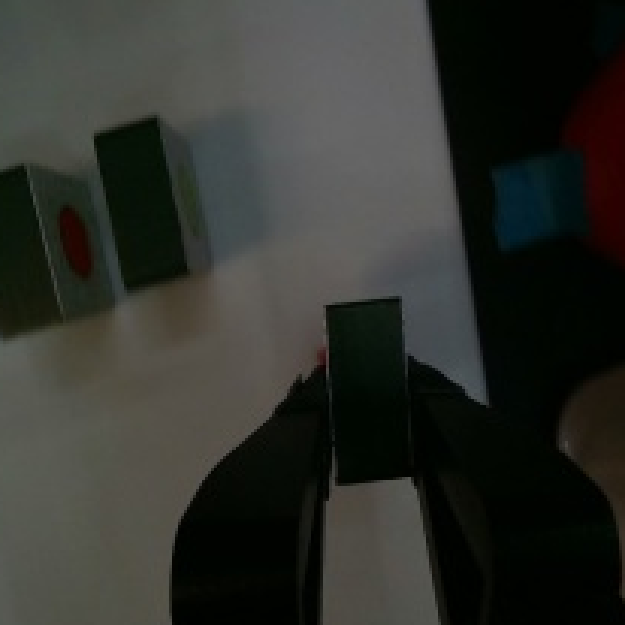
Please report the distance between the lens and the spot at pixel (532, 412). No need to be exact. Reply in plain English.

18 centimetres or so.

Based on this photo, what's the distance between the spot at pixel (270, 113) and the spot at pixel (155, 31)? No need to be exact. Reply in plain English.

Estimated: 5 centimetres.

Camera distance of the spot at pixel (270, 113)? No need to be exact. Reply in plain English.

I'd say 18 centimetres.

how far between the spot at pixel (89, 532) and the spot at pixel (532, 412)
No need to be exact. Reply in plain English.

It's about 18 centimetres.

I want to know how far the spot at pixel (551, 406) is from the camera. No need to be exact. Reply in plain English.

Around 18 centimetres.

